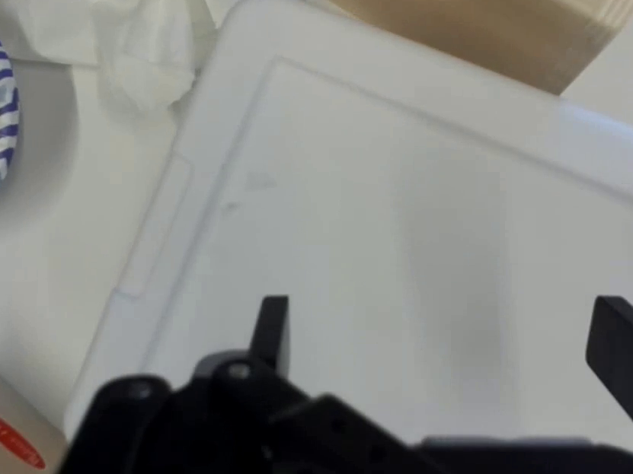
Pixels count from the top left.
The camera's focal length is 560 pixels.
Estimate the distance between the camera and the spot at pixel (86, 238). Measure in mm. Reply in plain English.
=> Its depth is about 369 millimeters.
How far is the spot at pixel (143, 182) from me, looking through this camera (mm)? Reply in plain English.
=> Close to 359 millimeters.
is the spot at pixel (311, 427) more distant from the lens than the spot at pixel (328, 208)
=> no
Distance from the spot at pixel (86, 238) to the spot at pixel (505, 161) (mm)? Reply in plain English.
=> 278 millimeters or so.
